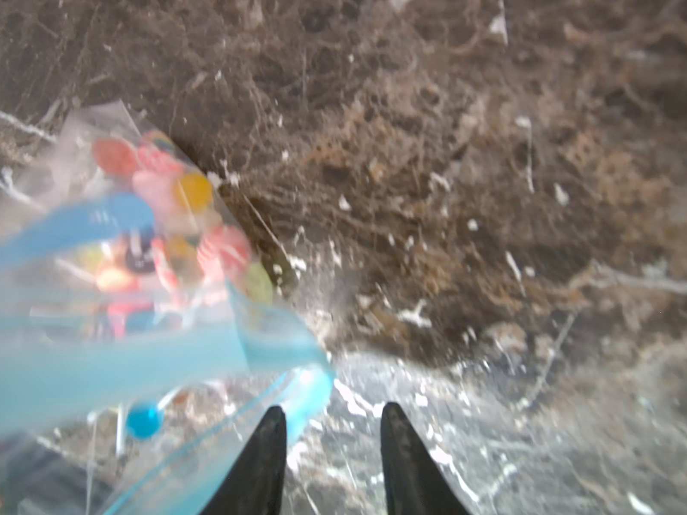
**Question:** What's the depth of the surface at 241,238 in this frame? Answer in centimeters. Just the number.
**Answer:** 13.3

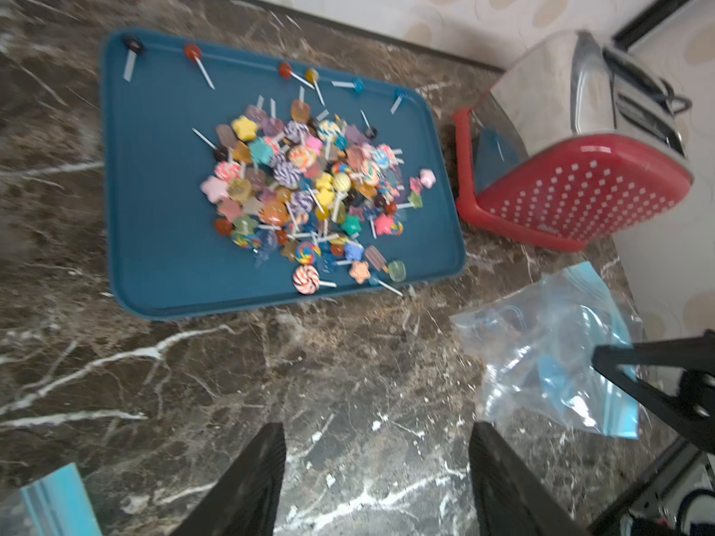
**Question:** What's the depth of the surface at 698,115 in this frame? Answer in centimeters. Just the number.
**Answer:** 50.5

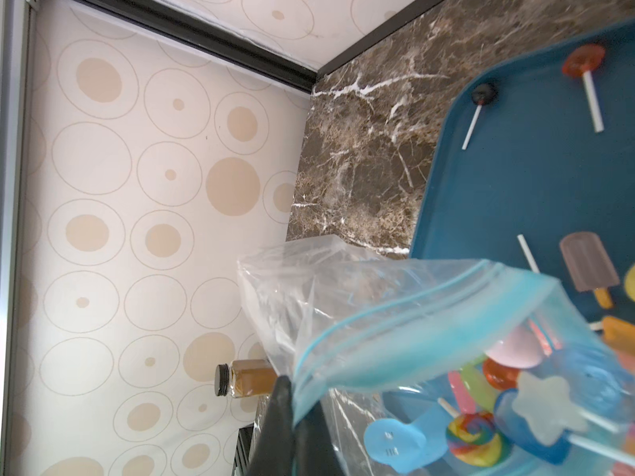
**Question:** What's the depth of the surface at 573,107 in this frame? Answer in centimeters. Just the number.
**Answer:** 15.9

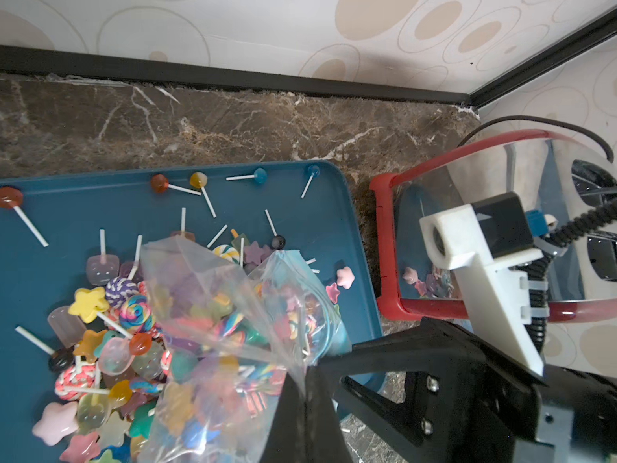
**Question:** What's the depth of the surface at 460,249 in this frame? Answer in centimeters. Just the number.
**Answer:** 14.5

